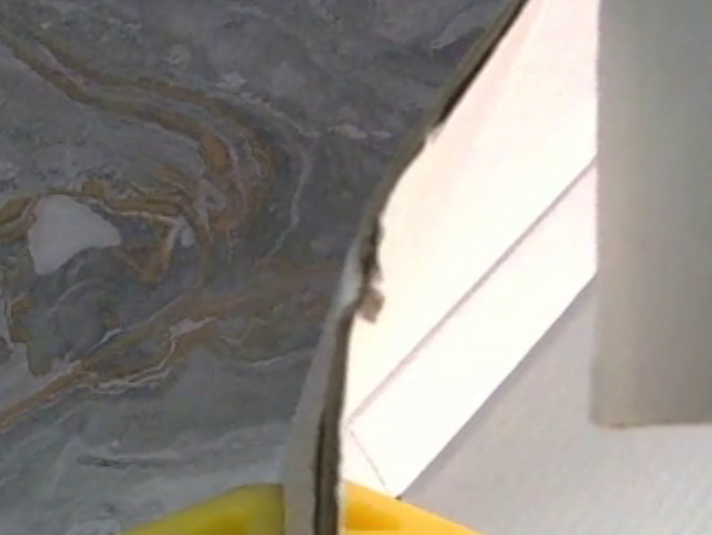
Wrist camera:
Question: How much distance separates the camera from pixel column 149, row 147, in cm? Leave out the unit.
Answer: 21.4

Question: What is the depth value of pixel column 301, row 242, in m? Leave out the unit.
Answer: 0.221

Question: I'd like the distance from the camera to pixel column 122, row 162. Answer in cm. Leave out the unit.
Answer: 21.2

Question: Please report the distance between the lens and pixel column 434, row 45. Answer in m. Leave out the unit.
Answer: 0.238

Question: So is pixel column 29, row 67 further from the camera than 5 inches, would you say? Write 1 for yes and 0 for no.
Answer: 1

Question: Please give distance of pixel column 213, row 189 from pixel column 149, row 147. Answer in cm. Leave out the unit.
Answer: 1.9

